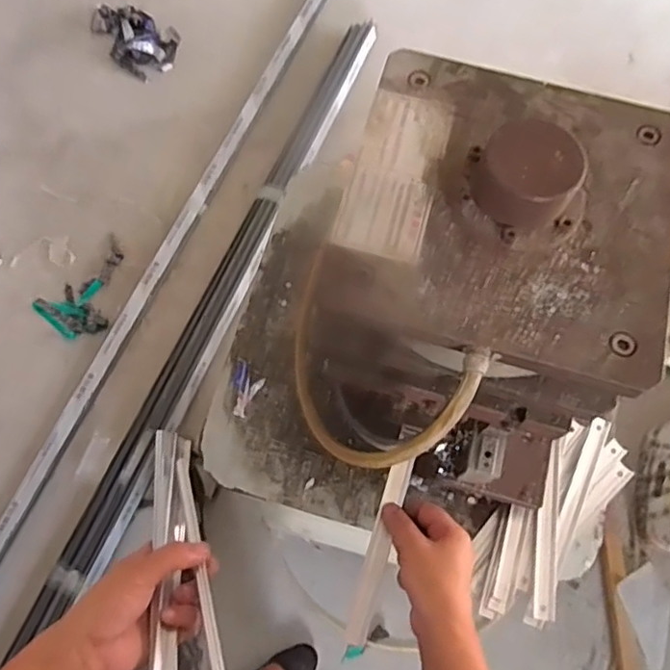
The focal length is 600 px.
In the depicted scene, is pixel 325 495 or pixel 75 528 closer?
pixel 325 495

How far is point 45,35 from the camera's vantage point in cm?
188.0

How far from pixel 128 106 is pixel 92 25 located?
337mm

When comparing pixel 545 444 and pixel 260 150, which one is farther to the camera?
pixel 260 150

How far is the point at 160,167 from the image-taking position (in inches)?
70.38

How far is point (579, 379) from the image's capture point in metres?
0.386

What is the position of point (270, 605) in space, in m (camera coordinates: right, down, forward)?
(-0.152, 0.632, 1.367)

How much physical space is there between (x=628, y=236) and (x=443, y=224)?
4.93 inches

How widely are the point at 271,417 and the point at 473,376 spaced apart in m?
0.308

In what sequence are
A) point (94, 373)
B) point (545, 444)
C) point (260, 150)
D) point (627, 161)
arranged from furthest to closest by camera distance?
point (260, 150) → point (94, 373) → point (545, 444) → point (627, 161)

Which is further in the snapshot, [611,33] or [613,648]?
[611,33]

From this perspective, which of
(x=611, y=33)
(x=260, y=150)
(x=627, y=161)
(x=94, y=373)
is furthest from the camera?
(x=611, y=33)

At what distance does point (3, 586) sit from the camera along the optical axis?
1.303 m

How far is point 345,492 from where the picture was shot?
23.97 inches

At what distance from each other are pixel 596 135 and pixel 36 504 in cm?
140.6

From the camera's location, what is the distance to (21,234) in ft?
5.475

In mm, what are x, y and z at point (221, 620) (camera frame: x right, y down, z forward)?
(-260, 657, 1337)

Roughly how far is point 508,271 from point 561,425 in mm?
145

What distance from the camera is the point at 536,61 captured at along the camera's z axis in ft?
7.347

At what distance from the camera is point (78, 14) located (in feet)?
6.369

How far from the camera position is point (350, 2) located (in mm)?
1992

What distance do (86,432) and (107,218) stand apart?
2.053 ft

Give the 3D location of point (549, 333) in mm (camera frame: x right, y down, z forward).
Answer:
(135, 0, 391)
